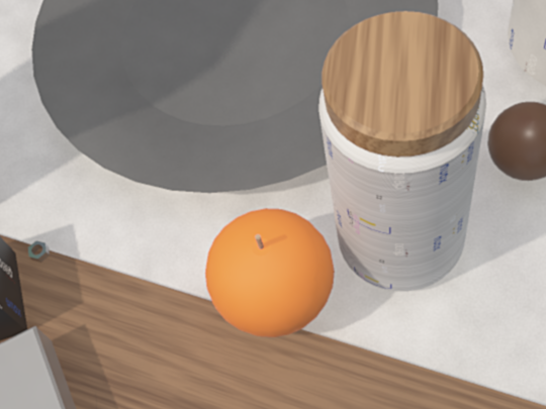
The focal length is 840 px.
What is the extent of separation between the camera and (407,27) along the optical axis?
0.315 metres

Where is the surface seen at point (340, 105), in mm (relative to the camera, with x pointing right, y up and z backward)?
(24, 36, -303)

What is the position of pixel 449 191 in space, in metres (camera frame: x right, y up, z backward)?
(0.069, 0.005, -0.331)

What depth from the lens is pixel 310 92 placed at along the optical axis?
474 millimetres

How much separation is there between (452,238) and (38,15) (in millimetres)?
292

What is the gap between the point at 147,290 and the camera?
43.1 cm

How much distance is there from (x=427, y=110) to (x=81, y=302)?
22.1 centimetres

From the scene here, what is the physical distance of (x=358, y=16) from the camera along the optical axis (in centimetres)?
49.3

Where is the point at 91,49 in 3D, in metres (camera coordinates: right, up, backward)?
(-0.109, 0.093, -0.503)

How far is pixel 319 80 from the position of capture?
47.8cm

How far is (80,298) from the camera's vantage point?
43.4 centimetres

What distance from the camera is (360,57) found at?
0.312 meters

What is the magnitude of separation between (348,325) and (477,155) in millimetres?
118

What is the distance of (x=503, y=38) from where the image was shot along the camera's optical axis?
47.9 centimetres

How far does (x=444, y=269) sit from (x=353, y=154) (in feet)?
0.369

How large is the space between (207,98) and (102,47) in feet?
0.253

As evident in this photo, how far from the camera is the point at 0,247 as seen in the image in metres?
0.428
